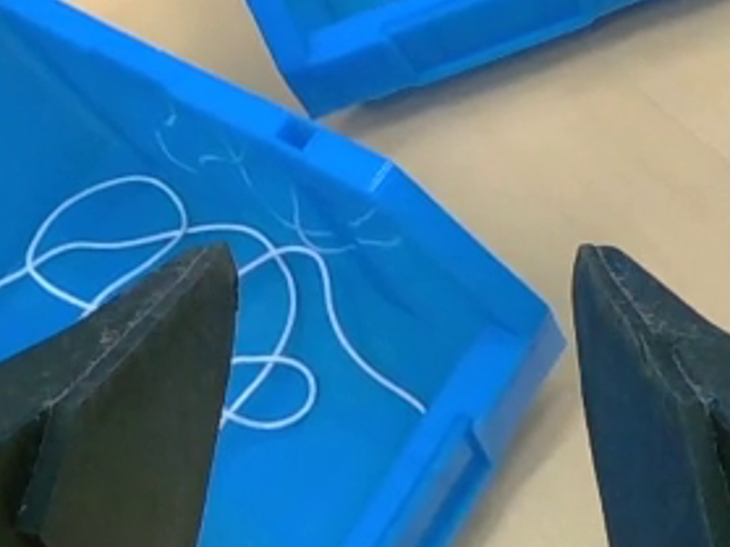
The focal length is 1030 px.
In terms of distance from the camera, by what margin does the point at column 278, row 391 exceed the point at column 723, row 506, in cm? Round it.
29 cm
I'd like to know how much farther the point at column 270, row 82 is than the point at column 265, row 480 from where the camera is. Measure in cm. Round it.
8 cm
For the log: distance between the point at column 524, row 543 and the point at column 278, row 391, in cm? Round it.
10 cm
